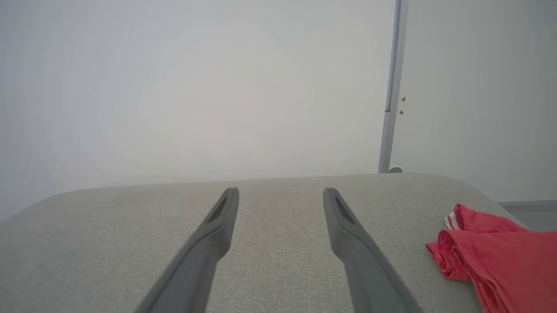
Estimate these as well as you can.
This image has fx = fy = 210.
So how far away from us is the spot at pixel (503, 55) in this picture?
A. 52.1 centimeters B. 101.8 centimeters C. 26.6 centimeters
A
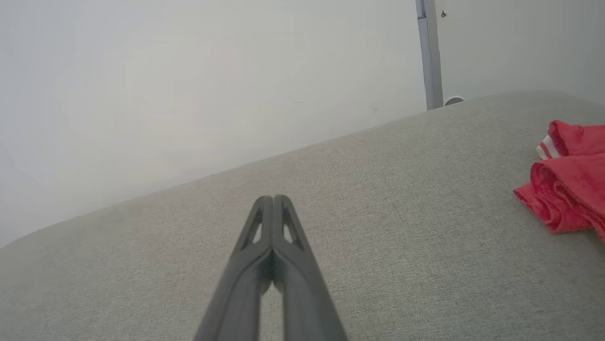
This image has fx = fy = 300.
So how far away from us is the spot at pixel (525, 330) in this picture?
A. 18.3 centimeters B. 9.4 centimeters C. 68.8 centimeters D. 35.4 centimeters
A
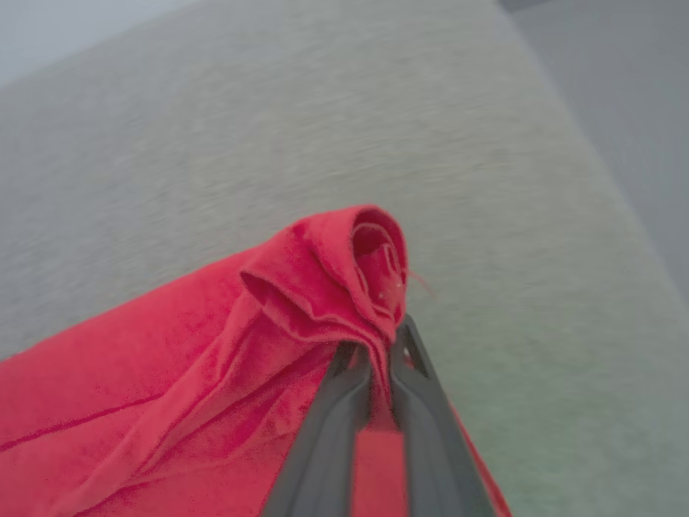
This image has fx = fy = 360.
So how far away from us is the spot at pixel (503, 323) in this picture?
A. 15.9 centimeters B. 22.5 centimeters
A
